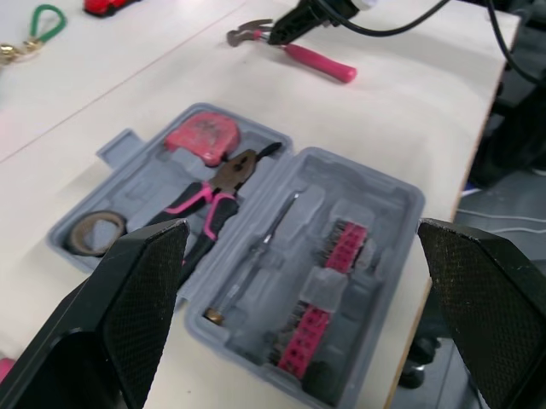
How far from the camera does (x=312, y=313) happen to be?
22.6 centimetres

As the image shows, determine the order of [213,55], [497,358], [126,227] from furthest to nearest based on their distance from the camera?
[213,55], [126,227], [497,358]

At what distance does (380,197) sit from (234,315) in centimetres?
16.2

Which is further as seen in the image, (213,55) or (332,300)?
(213,55)

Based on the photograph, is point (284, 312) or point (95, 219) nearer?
point (284, 312)

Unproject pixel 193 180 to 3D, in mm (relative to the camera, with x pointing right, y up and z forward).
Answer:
(-71, 21, 301)

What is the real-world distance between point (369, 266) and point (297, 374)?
9.6cm

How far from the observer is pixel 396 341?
234 millimetres

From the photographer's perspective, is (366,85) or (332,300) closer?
(332,300)

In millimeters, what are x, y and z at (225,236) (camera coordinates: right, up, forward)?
(-36, -25, 259)

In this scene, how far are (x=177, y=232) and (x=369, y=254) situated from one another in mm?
196

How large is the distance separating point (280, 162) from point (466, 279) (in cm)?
23.7

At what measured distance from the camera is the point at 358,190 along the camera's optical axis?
30.3 centimetres

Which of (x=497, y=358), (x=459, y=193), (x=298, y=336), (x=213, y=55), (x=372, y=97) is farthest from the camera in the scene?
(x=213, y=55)

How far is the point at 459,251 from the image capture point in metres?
0.083

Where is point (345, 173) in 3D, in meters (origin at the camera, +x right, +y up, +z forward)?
(0.066, 0.028, 0.307)

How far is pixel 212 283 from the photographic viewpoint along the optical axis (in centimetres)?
23.6

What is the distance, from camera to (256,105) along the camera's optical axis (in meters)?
0.383

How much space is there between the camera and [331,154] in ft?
1.025

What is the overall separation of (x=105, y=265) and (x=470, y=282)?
0.081 metres

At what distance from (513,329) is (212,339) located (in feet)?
0.599

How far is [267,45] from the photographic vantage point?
461 millimetres

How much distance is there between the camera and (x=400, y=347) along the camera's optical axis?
0.760 feet
